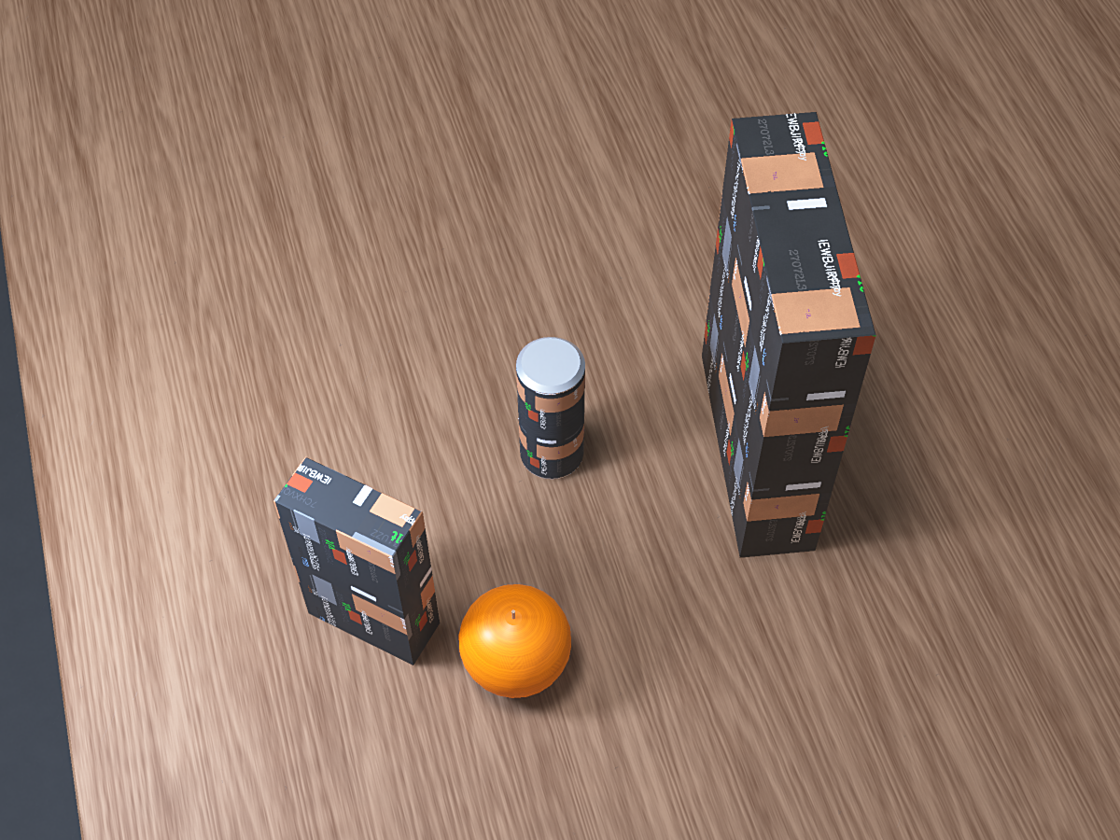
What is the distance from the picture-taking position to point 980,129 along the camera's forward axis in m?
1.503

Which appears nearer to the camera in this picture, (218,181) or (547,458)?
(547,458)

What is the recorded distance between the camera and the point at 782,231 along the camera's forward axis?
1053 mm

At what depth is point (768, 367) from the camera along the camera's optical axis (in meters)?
1.055

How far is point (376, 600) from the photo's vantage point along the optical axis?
1.126 meters

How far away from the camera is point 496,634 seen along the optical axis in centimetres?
112.9

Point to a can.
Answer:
(551, 407)

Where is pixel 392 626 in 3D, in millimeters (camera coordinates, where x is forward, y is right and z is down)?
(1152, -124, 153)

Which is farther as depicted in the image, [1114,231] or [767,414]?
[1114,231]

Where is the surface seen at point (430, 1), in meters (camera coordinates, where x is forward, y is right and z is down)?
(1.603, -0.133, -0.431)

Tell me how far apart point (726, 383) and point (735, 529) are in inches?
4.70

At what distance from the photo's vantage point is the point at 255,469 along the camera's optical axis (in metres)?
1.294

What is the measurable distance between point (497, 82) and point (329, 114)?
169 millimetres

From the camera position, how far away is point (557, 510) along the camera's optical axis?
1.272 m

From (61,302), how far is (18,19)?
0.381m

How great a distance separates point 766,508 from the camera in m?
1.183

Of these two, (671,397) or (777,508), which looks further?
(671,397)

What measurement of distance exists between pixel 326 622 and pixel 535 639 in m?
0.187
